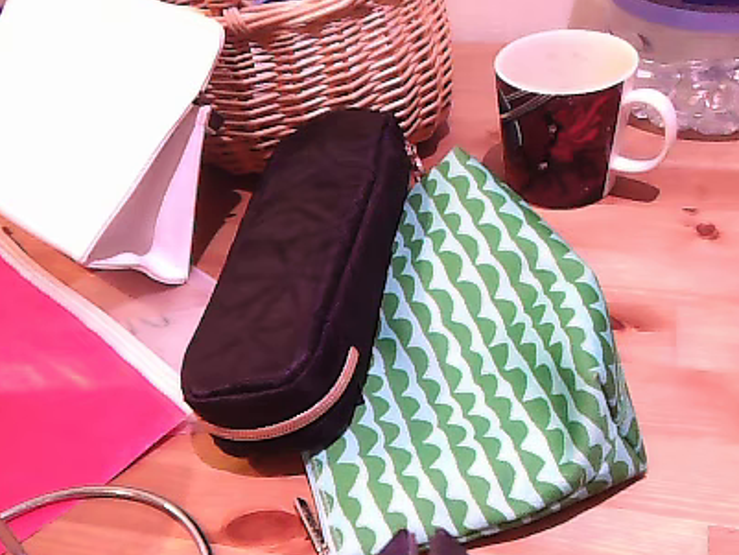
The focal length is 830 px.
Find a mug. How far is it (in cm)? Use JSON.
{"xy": [563, 109], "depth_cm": 46.3}
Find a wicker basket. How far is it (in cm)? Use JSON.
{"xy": [295, 28], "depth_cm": 47.6}
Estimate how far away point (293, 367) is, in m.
0.349
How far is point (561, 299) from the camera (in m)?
0.379
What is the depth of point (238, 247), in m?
0.432
